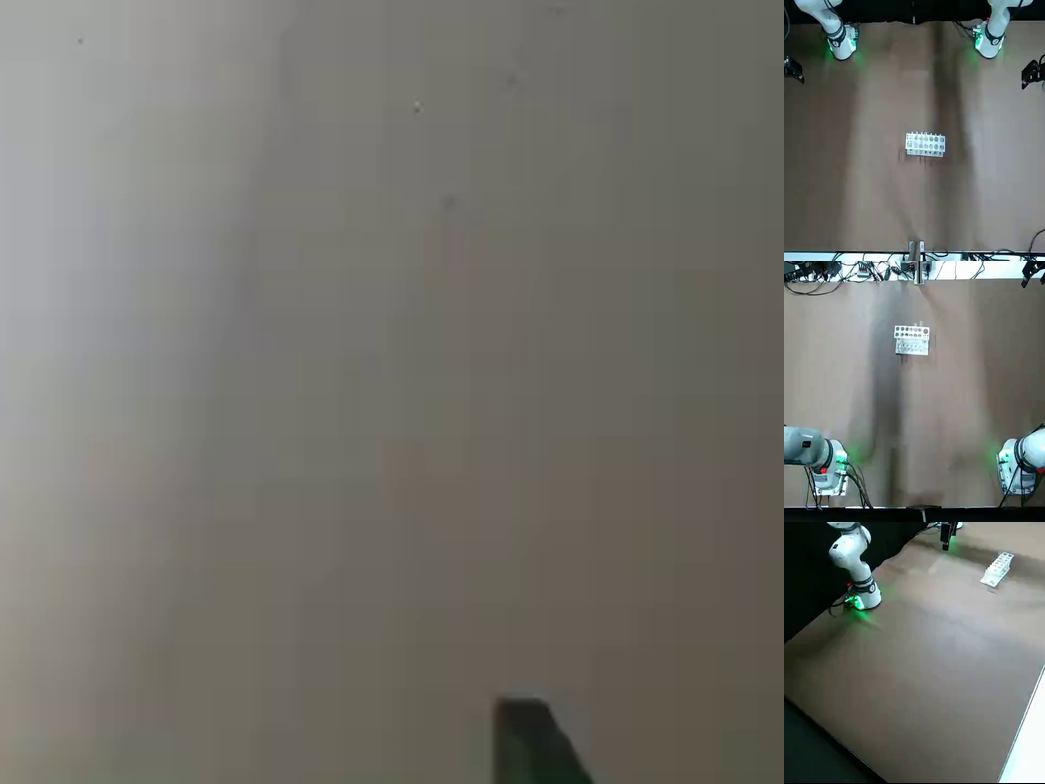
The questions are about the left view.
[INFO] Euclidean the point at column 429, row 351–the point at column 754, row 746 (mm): 317
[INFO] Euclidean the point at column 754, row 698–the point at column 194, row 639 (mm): 340
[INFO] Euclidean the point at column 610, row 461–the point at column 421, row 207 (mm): 184
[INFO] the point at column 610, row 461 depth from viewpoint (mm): 608
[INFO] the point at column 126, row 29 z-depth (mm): 538
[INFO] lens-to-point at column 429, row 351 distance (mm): 588
